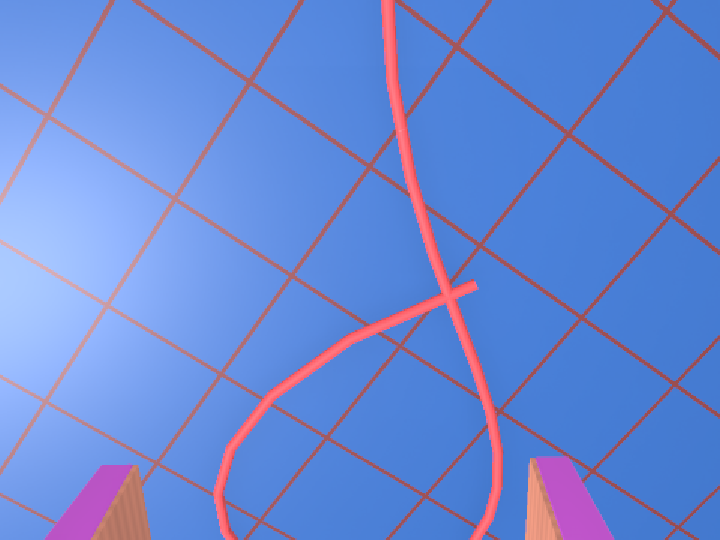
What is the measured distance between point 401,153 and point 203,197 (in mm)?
52

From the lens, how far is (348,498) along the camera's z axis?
0.682 ft

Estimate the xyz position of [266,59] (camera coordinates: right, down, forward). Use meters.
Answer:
(-0.023, -0.051, 0.167)

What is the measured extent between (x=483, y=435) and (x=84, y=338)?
11.7 centimetres

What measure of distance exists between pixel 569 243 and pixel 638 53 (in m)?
0.050

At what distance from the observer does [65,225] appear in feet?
0.593

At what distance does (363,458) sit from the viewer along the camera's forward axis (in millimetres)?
203

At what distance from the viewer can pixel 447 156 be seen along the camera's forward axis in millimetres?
174

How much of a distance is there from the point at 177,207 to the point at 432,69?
0.074m

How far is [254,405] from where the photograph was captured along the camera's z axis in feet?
0.649

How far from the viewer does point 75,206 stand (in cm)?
17.9

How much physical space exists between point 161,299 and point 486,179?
9.3 centimetres

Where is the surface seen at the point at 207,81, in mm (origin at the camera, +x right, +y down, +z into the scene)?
(-37, -46, 169)

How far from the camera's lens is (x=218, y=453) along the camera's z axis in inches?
7.99

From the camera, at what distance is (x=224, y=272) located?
0.185 meters

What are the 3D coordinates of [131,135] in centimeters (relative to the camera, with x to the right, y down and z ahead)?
(-5.7, -3.4, 17.3)

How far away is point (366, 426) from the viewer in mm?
200

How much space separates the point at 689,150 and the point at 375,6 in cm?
8.8
